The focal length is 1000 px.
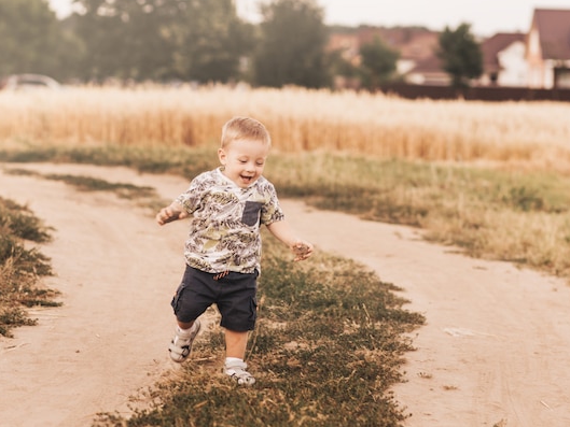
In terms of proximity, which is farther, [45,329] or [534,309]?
[534,309]

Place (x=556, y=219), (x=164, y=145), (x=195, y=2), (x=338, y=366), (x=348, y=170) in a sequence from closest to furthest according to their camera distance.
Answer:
(x=338, y=366)
(x=556, y=219)
(x=348, y=170)
(x=164, y=145)
(x=195, y=2)

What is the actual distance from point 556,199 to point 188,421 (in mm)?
9621

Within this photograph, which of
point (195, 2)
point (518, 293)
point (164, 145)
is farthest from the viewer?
point (195, 2)

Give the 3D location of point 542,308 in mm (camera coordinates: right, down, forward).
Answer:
(1882, 693, 7332)

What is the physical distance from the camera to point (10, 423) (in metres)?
4.34

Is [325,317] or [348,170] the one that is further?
[348,170]

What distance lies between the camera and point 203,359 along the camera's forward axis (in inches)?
214

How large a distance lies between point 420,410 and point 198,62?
5234 centimetres

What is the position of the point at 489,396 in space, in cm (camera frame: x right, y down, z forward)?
(103, 92, 504)

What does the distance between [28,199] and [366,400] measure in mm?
6988

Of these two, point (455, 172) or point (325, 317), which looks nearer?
point (325, 317)

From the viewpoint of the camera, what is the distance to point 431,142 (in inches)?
704

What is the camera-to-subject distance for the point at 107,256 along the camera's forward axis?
846cm

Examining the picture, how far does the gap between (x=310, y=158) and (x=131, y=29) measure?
58.3 metres

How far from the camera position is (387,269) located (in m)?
8.48

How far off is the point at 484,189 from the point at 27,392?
9.50 meters

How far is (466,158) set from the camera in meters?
17.7

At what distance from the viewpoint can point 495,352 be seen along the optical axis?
235 inches

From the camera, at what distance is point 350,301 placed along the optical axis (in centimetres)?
678

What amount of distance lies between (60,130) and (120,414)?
50.9ft

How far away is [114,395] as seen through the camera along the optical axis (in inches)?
191

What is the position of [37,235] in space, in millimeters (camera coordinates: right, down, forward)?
(-2121, 184, 8541)
